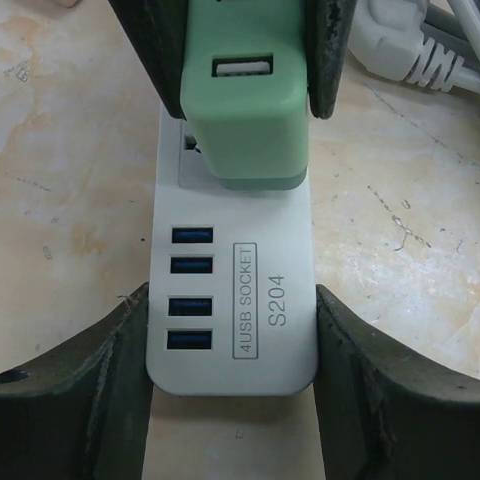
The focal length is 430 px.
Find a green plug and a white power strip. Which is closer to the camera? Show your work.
Green plug: at (243, 89), depth ≈ 8.4 cm
White power strip: at (231, 312), depth ≈ 12.3 cm
Comparison: 8.4 < 12.3
Answer: green plug
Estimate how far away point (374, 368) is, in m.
0.079
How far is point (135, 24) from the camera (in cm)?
7.8
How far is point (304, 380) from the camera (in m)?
0.117
